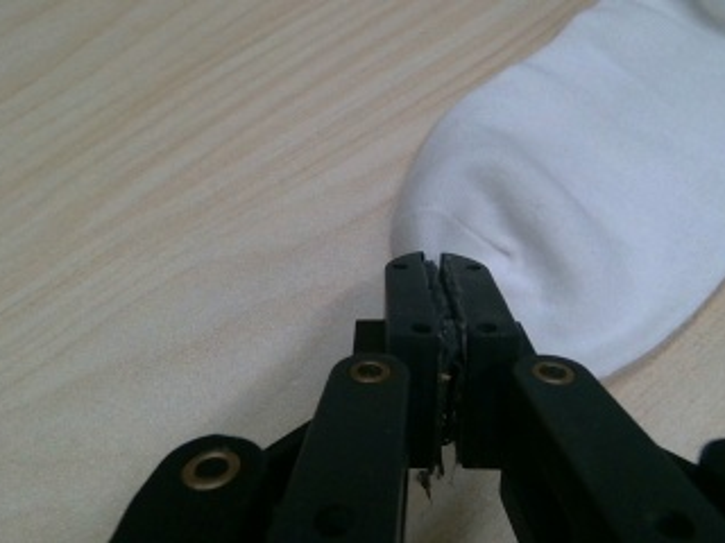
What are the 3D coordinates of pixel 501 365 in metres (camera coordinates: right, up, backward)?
(0.021, -0.014, -0.072)

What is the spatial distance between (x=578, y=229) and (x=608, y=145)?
0.031 m

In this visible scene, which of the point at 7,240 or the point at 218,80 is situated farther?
the point at 218,80

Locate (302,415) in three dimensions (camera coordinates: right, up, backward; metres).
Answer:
(-0.013, -0.031, -0.105)

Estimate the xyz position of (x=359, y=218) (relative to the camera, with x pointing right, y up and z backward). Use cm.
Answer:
(-0.1, 1.4, -12.5)

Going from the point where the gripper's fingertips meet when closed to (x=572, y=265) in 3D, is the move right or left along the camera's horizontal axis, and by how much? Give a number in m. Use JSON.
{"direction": "right", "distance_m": 0.027}

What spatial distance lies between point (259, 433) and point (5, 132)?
0.109 metres

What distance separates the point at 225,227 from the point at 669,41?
138 mm

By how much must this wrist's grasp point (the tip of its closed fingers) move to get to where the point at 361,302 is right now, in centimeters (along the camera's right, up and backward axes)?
(-1.7, -0.1, -0.4)

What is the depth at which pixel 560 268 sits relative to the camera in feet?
0.331

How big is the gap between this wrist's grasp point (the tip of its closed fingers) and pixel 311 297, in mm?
29

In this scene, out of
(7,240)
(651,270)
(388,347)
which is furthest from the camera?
(7,240)

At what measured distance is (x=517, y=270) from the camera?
103 millimetres

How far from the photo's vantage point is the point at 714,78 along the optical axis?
13.3 centimetres

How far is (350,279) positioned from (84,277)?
6.3 centimetres

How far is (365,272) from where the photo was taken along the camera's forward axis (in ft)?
0.390

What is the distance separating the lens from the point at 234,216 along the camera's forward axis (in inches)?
4.95

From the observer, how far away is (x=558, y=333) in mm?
97

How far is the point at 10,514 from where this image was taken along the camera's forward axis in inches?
3.88

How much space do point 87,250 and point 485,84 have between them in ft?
0.369

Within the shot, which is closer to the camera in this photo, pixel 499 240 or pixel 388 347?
pixel 388 347

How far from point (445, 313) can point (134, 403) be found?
7.0 centimetres

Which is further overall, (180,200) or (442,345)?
(180,200)

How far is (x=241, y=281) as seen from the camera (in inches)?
4.66

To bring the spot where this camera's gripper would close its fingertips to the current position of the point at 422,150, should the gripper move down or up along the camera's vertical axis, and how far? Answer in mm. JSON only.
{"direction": "up", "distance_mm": 39}

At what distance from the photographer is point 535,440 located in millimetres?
61

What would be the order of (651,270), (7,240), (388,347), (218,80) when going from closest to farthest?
(388,347) → (651,270) → (7,240) → (218,80)
